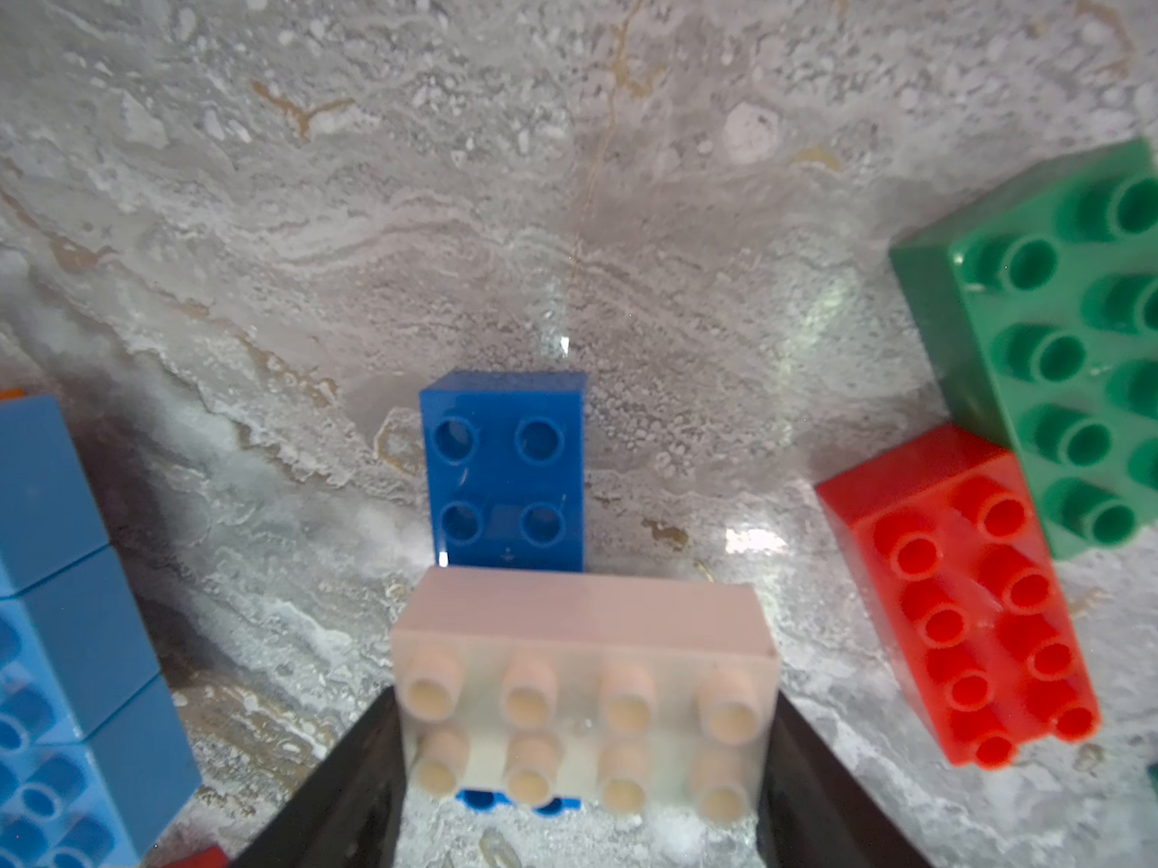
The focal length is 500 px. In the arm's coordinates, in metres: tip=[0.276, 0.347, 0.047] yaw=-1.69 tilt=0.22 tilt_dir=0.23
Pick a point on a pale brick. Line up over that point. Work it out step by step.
Pale brick: at (587, 635)
Spot straight below the gripper: (577, 715)
Gap right in the image ~ 0.002 m
Gap up in the image ~ 0.021 m
Image right, in the arm's axes = (cos(yaw), sin(yaw)) = (cos(-1.69), sin(-1.69)) = (-0.119, -0.993)
Image up, in the arm's axes = (-sin(yaw), cos(yaw)) = (0.993, -0.119)
Move = gap right * image right + gap up * image up = 0.002 * (-0.119, -0.993) + 0.021 * (0.993, -0.119) = (0.021, -0.004) m
Goal = tip + move = (0.276, 0.347) + (0.021, -0.004) = (0.297, 0.343) m
Length of the move = sqrt(0.021**2 + (-0.004)**2) = 0.021 m
Lined up already (within 0.02 m)? 0.021 >= 0.02, so no
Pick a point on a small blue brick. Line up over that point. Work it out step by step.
Small blue brick: at (506, 471)
Spot straight below the gripper: (577, 715)
Gap right in the image ~ -0.015 m
Gap up in the image ~ 0.041 m
Image right, in the arm's axes = (cos(yaw), sin(yaw)) = (cos(-1.69), sin(-1.69)) = (-0.119, -0.993)
Image up, in the arm's axes = (-sin(yaw), cos(yaw)) = (0.993, -0.119)
Move = gap right * image right + gap up * image up = -0.015 * (-0.119, -0.993) + 0.041 * (0.993, -0.119) = (0.042, 0.010) m
Goal = tip + move = (0.276, 0.347) + (0.042, 0.010) = (0.318, 0.357) m
Length of the move = sqrt(0.042**2 + 0.010**2) = 0.043 m
Lined up already (within 0.02 m)? 0.043 >= 0.02, so no
